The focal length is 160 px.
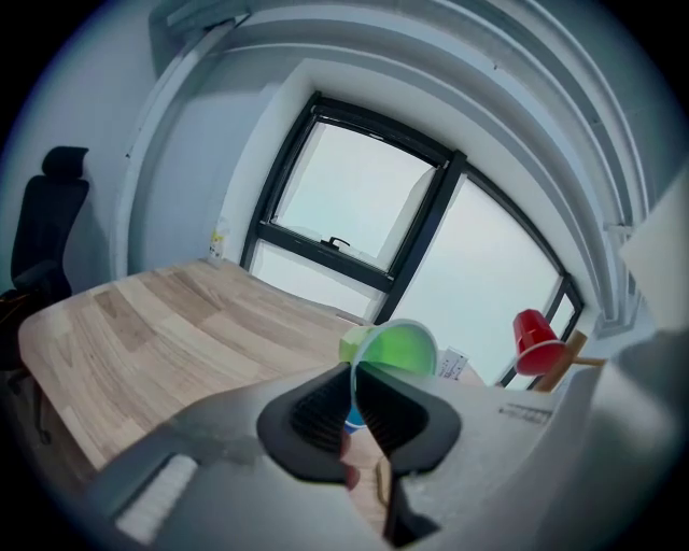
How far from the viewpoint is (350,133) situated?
0.75 m

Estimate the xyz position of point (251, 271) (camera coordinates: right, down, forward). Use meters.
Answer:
(-0.635, -0.059, 0.962)

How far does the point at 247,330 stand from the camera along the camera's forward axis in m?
0.36

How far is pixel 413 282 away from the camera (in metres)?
0.99

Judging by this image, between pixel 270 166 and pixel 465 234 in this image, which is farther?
pixel 465 234

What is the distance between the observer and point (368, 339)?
10.7cm

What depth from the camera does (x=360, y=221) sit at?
913 mm

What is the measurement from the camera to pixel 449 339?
3.511ft

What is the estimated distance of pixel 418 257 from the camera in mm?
842

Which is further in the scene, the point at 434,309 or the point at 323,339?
the point at 434,309

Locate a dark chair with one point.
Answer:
(43, 231)

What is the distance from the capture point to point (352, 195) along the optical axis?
2.856 feet

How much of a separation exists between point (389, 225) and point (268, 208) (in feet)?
2.32

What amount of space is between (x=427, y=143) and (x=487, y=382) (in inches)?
84.05

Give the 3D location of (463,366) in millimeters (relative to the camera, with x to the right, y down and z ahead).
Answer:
(371, 279, 430)

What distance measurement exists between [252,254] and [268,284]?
1.369ft

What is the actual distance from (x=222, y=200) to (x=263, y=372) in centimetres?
70.0
